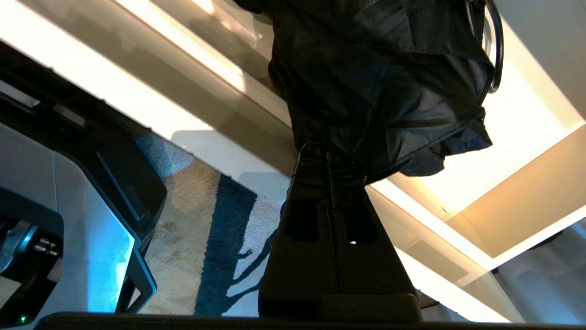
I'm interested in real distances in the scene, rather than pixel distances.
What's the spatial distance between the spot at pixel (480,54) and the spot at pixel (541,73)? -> Approx. 138 millimeters.
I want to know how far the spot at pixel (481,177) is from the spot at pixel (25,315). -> Approx. 713 millimeters.
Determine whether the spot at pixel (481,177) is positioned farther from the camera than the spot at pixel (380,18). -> Yes.
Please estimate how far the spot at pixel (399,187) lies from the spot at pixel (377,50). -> Approx. 120 millimeters.
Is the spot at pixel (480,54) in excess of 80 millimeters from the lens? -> Yes.
